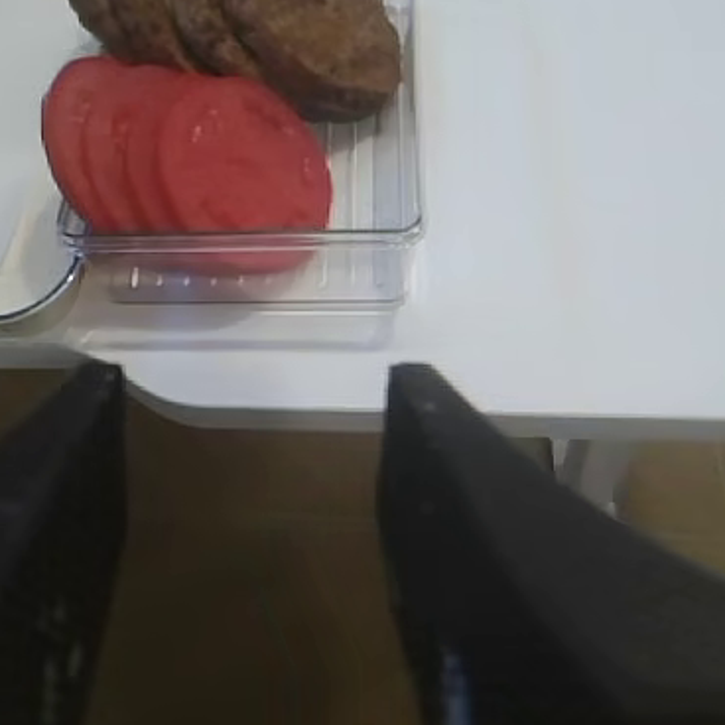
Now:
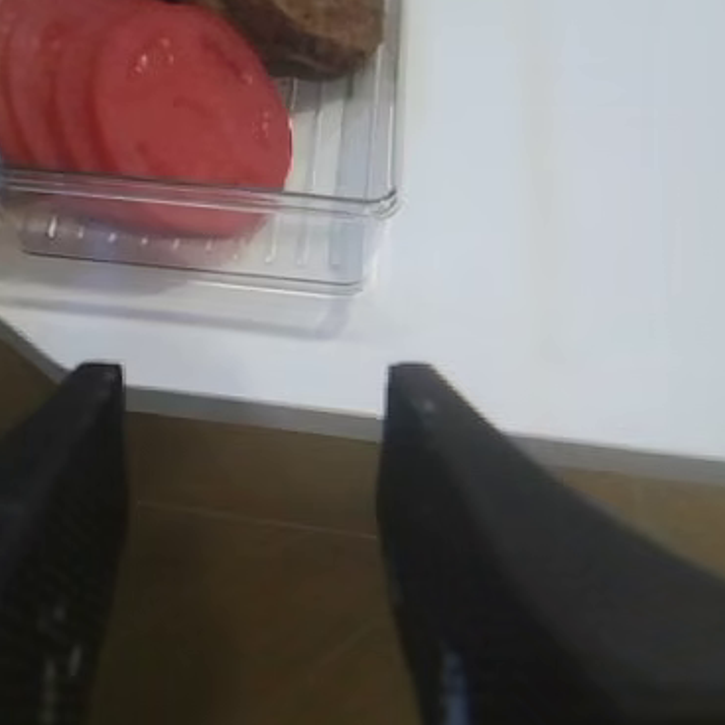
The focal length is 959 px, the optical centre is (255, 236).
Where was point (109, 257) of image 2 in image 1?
[185, 298]
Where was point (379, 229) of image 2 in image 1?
[414, 250]
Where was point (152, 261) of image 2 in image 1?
[222, 298]
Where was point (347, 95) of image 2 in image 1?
[376, 132]
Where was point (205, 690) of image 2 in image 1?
[316, 693]
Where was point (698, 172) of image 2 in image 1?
[696, 166]
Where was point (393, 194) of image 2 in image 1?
[419, 220]
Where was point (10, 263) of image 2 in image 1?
[104, 312]
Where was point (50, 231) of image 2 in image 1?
[133, 282]
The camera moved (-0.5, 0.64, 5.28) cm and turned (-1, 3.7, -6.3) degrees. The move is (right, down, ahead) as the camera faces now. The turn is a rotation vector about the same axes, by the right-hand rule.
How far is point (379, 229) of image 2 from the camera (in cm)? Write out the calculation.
Same point in image 1: (414, 250)
Lens distortion: small
Corrected for the turn = (414, 250) rotated by (1, -3.7, 6.3) degrees = (349, 247)
Parallax in x = 349 - 379 = -30 px
Pixels from centre = 349 - 255 = 94 px
Depth = (focal length * move right - pixels from centre * move ahead) / parallax = (959 * (-0.5) - 94 * 5.28) / (-30) = (-479.5 - 496.32) / (-30) = -975.82 / (-30) = 32.5 cm
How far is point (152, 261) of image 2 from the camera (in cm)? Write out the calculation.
Same point in image 1: (222, 298)
Lens distortion: small
Corrected for the turn = (222, 298) rotated by (1, -3.7, 6.3) degrees = (154, 274)
Parallax in y = 274 - 261 = 13 px
Pixels from centre = 274 - 236 = 38 px
Depth = (focal length * move down - pixels from centre * move ahead) / parallax = (959 * 0.64 - 38 * 5.28) / 13 = (613.76 - 200.64) / 13 = 413.12 / 13 = 31.8 cm
